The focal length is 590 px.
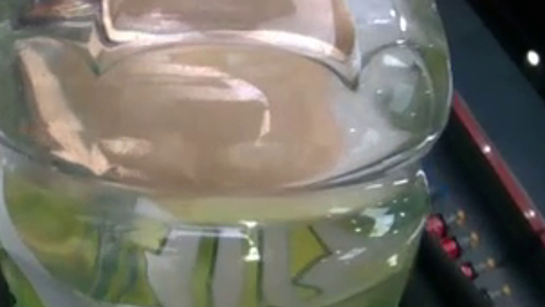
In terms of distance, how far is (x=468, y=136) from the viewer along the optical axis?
2639 millimetres

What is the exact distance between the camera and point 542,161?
269.3cm

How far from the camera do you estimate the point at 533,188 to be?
263.4 cm

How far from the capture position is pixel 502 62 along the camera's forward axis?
9.811 ft

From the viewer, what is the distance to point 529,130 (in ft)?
9.099

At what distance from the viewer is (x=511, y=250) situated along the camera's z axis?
97.53 inches

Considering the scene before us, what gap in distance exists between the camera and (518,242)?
248.8 centimetres

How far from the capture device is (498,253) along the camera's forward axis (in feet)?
8.125

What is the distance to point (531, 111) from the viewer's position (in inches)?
111.24
